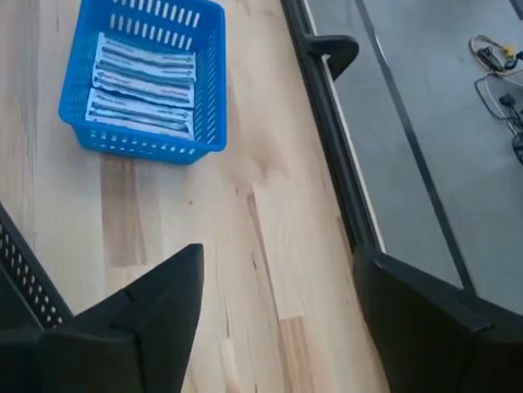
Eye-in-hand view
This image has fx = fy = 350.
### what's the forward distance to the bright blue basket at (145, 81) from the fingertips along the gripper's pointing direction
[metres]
0.241m

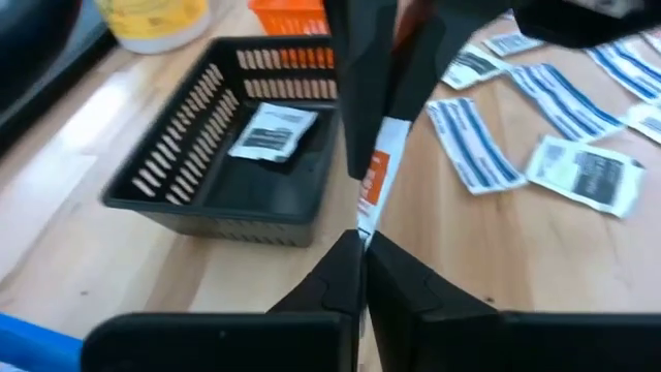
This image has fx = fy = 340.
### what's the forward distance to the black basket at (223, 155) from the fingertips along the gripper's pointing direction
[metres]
0.148m

